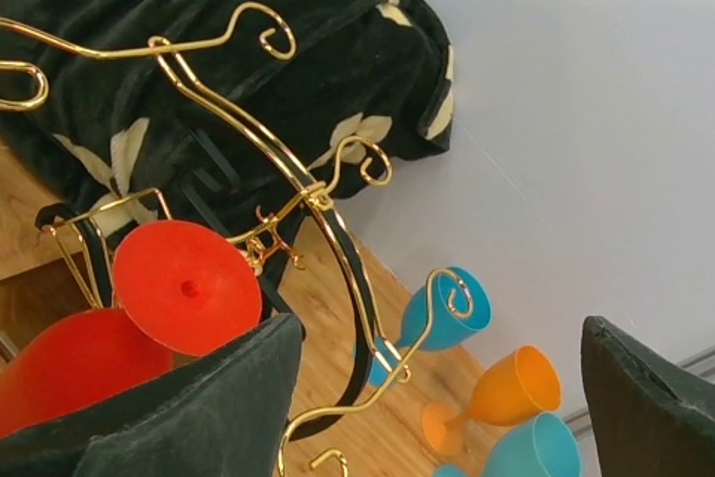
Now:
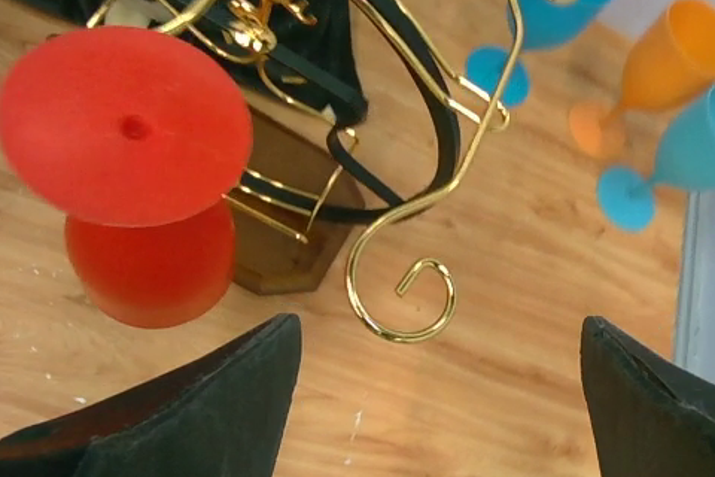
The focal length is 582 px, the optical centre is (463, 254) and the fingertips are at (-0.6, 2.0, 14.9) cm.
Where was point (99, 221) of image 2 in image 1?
[152, 336]
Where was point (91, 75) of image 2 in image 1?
[178, 250]
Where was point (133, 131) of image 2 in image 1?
[187, 290]
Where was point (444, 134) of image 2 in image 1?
[359, 376]
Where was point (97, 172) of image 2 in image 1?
[159, 307]
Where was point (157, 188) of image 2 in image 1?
[190, 330]
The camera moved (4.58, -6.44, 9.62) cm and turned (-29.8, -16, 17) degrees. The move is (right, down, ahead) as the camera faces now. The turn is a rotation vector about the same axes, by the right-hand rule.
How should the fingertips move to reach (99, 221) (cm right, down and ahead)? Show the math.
In image 1: (152, 336)
Lens distortion: small
Without the rotation = (152, 336) rotated by (29.8, 16, -17) degrees = (323, 93)
Parallax in x = 323 - 99 = 224 px
Pixels from centre = 323 - 463 = -140 px
Depth = (focal length * move right - pixels from centre * move ahead) / parallax = (582 * 4.58 - (-140) * 9.62) / 224 = (2665.56 - (-1346.8)) / 224 = 4012.36 / 224 = 17.9 cm
Right of the camera ≈ -11.4 cm
Down from the camera ≈ -1.0 cm
Offset = (right, down, depth) - fingertips = (-11.4, -1.0, 17.9) - (-0.6, 2.0, 14.9) = (-10.8, -3.0, 3.0) cm
If I closed now, would that point be between the fingertips? no
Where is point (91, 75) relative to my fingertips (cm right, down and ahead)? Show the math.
In image 1: (178, 250)
Lens distortion: small
Without the rotation = (178, 250) rotated by (29.8, 16, -17) degrees = (306, 3)
Parallax in x = 306 - 91 = 215 px
Pixels from centre = 306 - 463 = -157 px
Depth = (focal length * move right - pixels from centre * move ahead) / parallax = (582 * 4.58 - (-157) * 9.62) / 215 = (2665.56 - (-1510.34)) / 215 = 4175.9 / 215 = 19.4 cm
Right of the camera ≈ -12.6 cm
Down from the camera ≈ -6.0 cm
Offset = (right, down, depth) - fingertips = (-12.6, -6.0, 19.4) - (-0.6, 2.0, 14.9) = (-12.0, -8.0, 4.5) cm
If I closed now, would that point be between the fingertips? no
